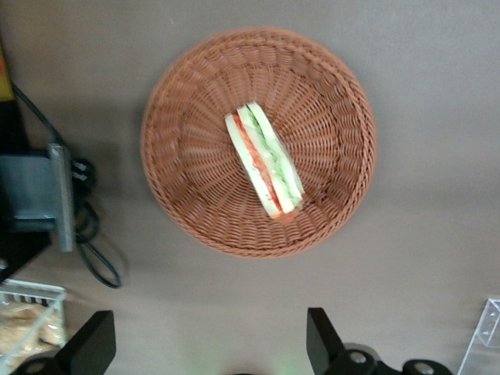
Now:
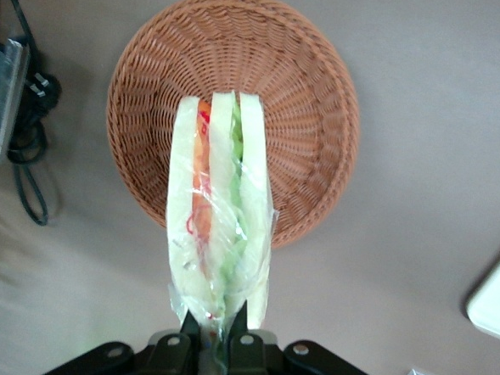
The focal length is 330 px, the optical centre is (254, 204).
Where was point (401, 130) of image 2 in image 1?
[405, 93]
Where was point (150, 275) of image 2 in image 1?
[225, 297]
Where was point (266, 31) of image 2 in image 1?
[259, 56]
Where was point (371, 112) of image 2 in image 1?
[373, 87]
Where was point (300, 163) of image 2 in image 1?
[326, 154]
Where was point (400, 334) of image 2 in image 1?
[466, 271]
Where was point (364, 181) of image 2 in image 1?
[387, 149]
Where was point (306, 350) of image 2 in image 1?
on the gripper
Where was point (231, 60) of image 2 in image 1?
[236, 90]
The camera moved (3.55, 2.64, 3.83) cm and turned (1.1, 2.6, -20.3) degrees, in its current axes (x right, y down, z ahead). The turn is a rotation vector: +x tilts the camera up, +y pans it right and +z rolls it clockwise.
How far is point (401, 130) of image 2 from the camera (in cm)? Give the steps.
Match in image 1: (405, 93)
Lens distortion: small
Corrected for the turn = (405, 93) rotated by (-1.1, -2.6, 20.3) degrees = (414, 157)
Parallax in y = 157 - 130 = 27 px
Pixels from centre = 157 - 204 = -47 px
Depth = (focal length * move down - pixels from centre * move ahead) / parallax = (330 * 2.64 - (-47) * 3.83) / 27 = (871.2 - (-180.01)) / 27 = 1051.21 / 27 = 38.9 cm
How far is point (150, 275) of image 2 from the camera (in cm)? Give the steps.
Match in image 1: (225, 297)
Lens distortion: small
Corrected for the turn = (225, 297) rotated by (-1.1, -2.6, 20.3) degrees = (178, 286)
Parallax in x = 178 - 150 = 28 px
Pixels from centre = 178 - 254 = -76 px
Depth = (focal length * move right - pixels from centre * move ahead) / parallax = (330 * 3.55 - (-76) * 3.83) / 28 = (1171.5 - (-291.08)) / 28 = 1462.58 / 28 = 52.2 cm
